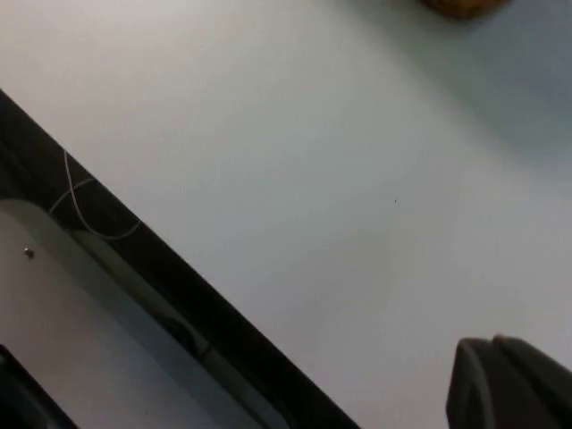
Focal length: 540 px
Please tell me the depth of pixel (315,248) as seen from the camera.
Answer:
The camera is separated from pixel (315,248) by 0.326 m.
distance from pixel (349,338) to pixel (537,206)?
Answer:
The distance separating pixel (349,338) and pixel (537,206) is roughly 0.138 m.
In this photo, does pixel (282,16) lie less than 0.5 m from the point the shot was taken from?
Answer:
Yep.
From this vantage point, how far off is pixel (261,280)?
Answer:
Pixel (261,280) sits 0.323 m from the camera.
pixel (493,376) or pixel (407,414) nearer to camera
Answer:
Measured from the camera, the closer of pixel (493,376) and pixel (407,414) is pixel (493,376).
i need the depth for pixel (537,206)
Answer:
The estimated depth of pixel (537,206) from the camera is 0.329 m.
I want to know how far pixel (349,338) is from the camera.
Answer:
The distance from the camera to pixel (349,338) is 0.311 m.
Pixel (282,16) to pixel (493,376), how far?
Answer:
The segment joining pixel (282,16) and pixel (493,376) has a length of 0.324 m.
